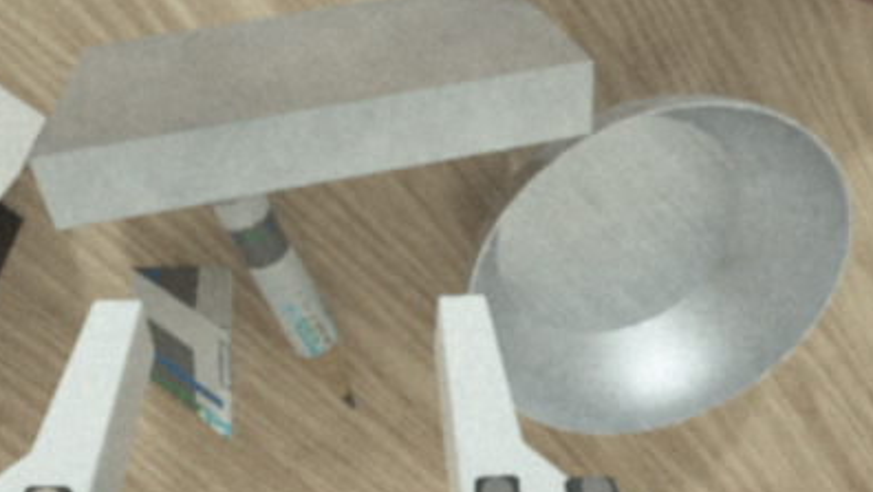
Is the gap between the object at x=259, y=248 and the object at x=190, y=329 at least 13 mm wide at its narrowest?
No
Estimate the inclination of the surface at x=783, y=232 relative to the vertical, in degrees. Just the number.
34
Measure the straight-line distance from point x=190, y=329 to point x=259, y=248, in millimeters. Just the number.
39
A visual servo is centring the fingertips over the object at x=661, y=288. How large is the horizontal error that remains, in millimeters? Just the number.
149
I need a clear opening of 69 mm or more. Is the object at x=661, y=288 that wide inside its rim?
Yes
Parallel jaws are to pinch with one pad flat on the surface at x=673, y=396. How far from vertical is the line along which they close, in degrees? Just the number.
72
